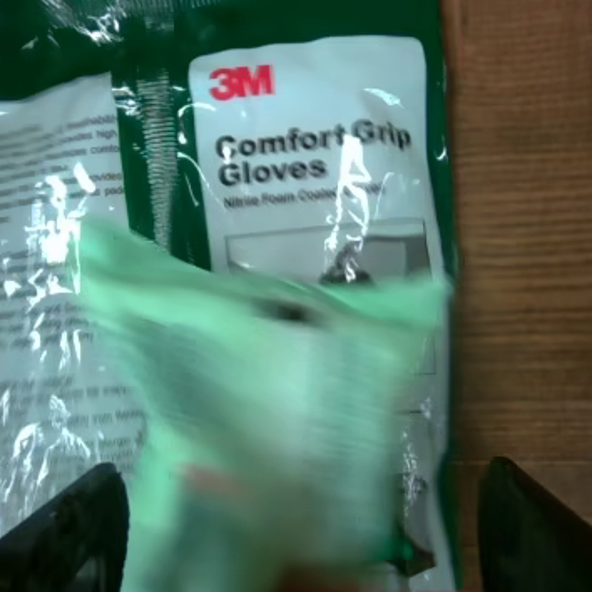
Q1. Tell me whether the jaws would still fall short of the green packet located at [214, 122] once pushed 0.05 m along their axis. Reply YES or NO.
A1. YES

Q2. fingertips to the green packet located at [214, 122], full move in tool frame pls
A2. left: 0.023 m / up: 0.051 m / forward: 0.083 m

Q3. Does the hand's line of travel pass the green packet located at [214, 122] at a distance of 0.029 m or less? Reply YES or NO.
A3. NO

